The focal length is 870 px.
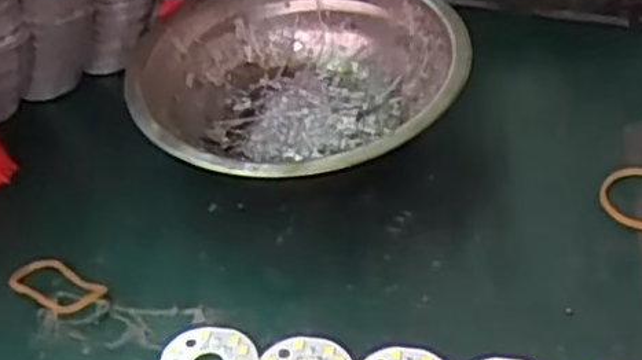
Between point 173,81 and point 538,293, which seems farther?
point 173,81

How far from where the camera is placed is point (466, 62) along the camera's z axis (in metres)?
0.317

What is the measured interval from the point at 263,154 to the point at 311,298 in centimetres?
7.9

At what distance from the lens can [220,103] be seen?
0.369 metres

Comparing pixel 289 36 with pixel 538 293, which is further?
pixel 289 36

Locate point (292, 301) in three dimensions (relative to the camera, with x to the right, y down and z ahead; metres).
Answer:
(-0.010, 0.040, 0.289)

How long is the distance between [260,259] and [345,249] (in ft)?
0.100

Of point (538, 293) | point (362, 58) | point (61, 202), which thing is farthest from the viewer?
point (362, 58)

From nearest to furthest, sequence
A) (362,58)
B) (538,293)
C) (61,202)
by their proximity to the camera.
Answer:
(538,293) → (61,202) → (362,58)

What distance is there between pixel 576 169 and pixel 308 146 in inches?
4.14

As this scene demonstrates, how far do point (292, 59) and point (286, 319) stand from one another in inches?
5.54

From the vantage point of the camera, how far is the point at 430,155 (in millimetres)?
345

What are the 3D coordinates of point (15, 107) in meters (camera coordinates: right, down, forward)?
(-0.133, -0.031, 0.380)

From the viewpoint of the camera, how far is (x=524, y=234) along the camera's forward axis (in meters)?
0.310

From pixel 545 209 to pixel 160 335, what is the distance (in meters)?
0.144

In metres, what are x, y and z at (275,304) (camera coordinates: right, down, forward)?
(-0.015, 0.041, 0.289)

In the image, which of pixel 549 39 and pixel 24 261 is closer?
pixel 24 261

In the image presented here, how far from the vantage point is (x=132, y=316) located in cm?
29.0

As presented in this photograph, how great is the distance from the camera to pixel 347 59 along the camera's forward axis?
0.378 m

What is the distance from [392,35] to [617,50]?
0.361 ft

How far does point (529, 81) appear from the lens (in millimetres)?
384

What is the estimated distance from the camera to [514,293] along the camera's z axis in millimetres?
289

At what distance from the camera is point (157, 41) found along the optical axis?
0.350 metres
